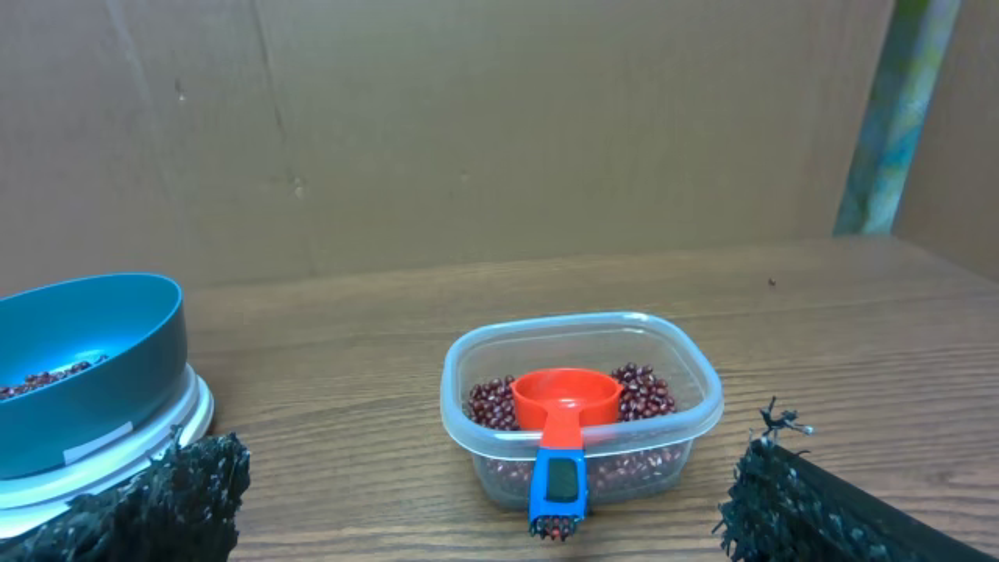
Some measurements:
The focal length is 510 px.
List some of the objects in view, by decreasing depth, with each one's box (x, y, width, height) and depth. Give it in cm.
1. blue bowl: [0, 273, 187, 206]; 40.2 cm
2. red measuring scoop: [512, 367, 109, 173]; 32.6 cm
3. white plastic base: [0, 365, 214, 174]; 29.1 cm
4. clear plastic container: [440, 312, 283, 197]; 27.7 cm

